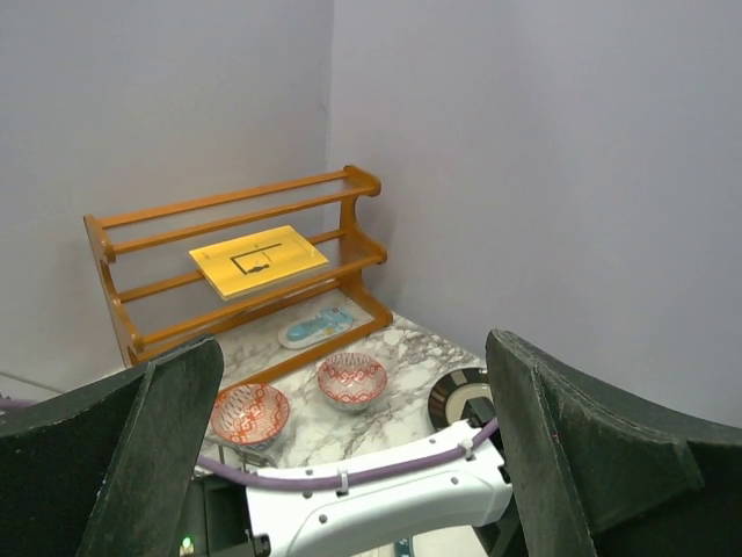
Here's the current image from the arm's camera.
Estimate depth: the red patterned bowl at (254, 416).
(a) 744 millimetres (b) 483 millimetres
(a) 744 millimetres
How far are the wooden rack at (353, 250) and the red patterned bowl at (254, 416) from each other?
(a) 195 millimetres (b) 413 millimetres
(b) 413 millimetres
